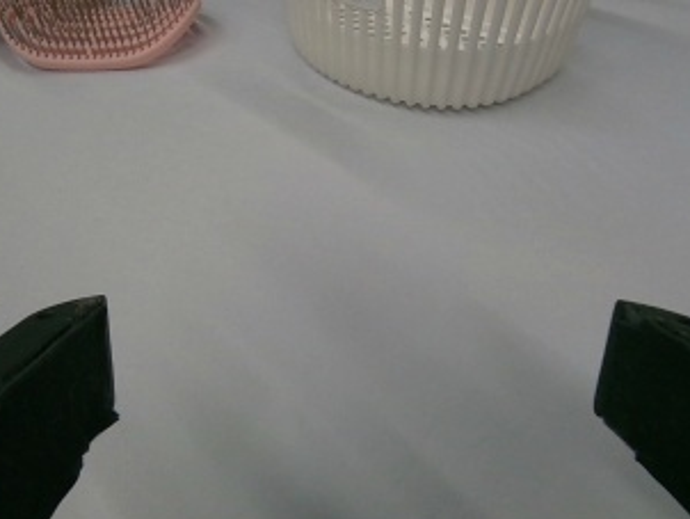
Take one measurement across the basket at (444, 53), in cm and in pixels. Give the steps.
Actual size ≈ 12.3 cm
Edge pixels: (302, 54), (565, 54)
Apparent size = 565 − 302 = 263 px
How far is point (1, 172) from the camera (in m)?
0.229
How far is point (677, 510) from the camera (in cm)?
12.2
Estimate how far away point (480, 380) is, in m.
0.147
